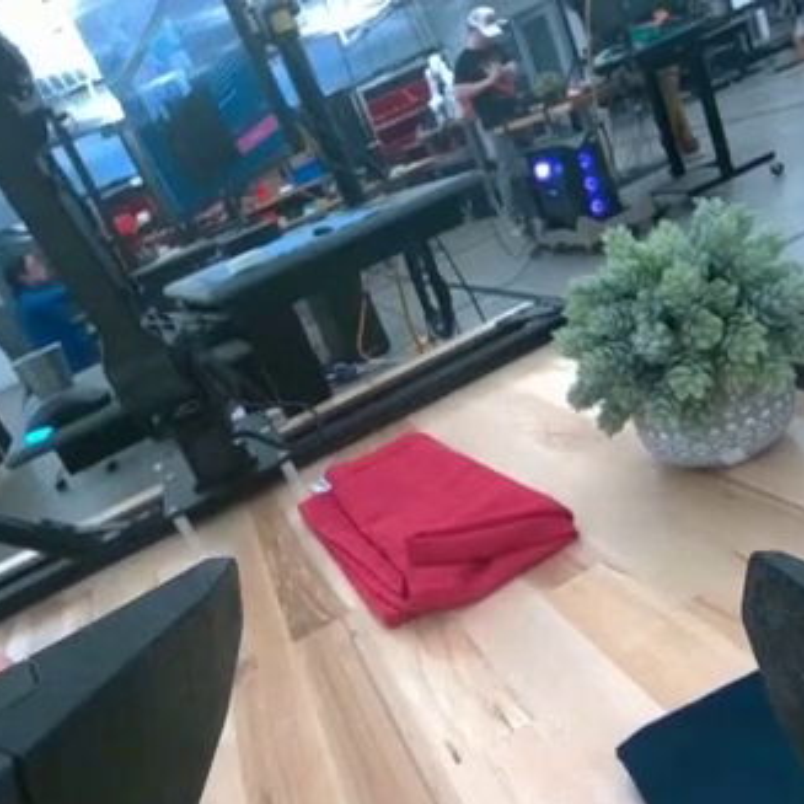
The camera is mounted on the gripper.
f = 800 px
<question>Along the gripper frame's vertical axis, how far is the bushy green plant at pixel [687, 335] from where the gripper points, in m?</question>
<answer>For the arm to point straight at the bushy green plant at pixel [687, 335], its up/down shift in the gripper frame is 0.033 metres down.</answer>
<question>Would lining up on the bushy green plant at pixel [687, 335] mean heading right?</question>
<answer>yes</answer>
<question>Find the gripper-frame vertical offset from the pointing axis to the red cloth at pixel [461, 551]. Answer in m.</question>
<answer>The up/down offset of the red cloth at pixel [461, 551] from the tool axis, in the gripper frame, is 0.164 metres down.</answer>
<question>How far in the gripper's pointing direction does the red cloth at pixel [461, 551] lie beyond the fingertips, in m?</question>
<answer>The axial distance from the jaws to the red cloth at pixel [461, 551] is 0.315 metres.</answer>
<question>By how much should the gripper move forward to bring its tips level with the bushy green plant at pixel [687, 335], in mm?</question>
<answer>Measured along the approach axis, the fingertips are short of the bushy green plant at pixel [687, 335] by 300 millimetres.</answer>
